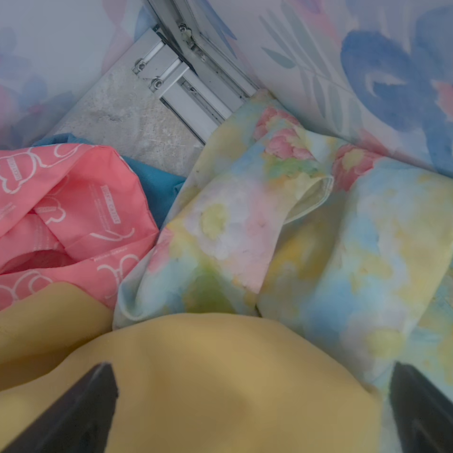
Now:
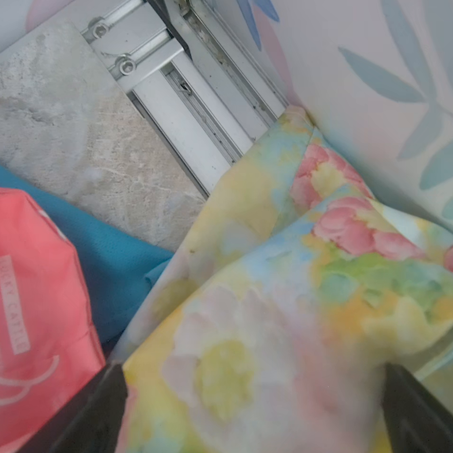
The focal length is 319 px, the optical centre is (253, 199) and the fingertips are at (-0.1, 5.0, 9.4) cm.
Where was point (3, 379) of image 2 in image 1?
[111, 231]
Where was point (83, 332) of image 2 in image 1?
[145, 212]
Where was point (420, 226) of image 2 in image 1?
[328, 140]
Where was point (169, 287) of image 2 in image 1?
[187, 191]
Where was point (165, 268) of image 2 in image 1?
[184, 182]
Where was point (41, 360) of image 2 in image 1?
[126, 228]
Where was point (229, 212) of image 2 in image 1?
[217, 149]
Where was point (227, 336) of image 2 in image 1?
[216, 202]
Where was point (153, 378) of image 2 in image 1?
[180, 227]
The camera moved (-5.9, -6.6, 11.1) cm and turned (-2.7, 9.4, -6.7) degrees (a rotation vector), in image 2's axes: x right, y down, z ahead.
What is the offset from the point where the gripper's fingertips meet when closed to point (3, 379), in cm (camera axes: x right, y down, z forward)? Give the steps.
Same point in image 1: (111, 231)
Lens distortion: small
Without the rotation = (111, 231) rotated by (2.7, -9.4, 6.7) degrees = (41, 197)
Shift in y = 197 - 379 = -182 px
Pixels from centre = 197 - 199 = -2 px
Depth = (focal length * move down - pixels from centre * move ahead) / shift = (319 * (-6.6) - (-2) * 11.1) / (-182) = (-2105.4 - (-22.2)) / (-182) = -2083.2 / (-182) = 11.4 cm
Right of the camera ~ -8.9 cm
Down from the camera ~ 6.0 cm
From the fingertips = (right, down, depth) - fingertips = (-8.9, 6.0, 11.4) - (-0.1, 5.0, 9.4) = (-8.8, 1.0, 2.0) cm
Between the fingers? no
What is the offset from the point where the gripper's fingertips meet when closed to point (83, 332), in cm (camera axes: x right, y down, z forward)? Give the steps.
Same point in image 1: (145, 212)
Lens distortion: small
Without the rotation = (145, 212) rotated by (2.7, -9.4, 6.7) degrees = (83, 181)
Shift in y = 181 - 332 = -151 px
Pixels from centre = 181 - 199 = -18 px
Depth = (focal length * move down - pixels from centre * move ahead) / shift = (319 * (-6.6) - (-18) * 11.1) / (-151) = (-2105.4 - (-199.8)) / (-151) = -1905.6 / (-151) = 12.6 cm
Right of the camera ~ -6.7 cm
Down from the camera ~ 4.9 cm
From the fingertips = (right, down, depth) - fingertips = (-6.7, 4.9, 12.6) - (-0.1, 5.0, 9.4) = (-6.6, -0.1, 3.2) cm
Between the fingers? no
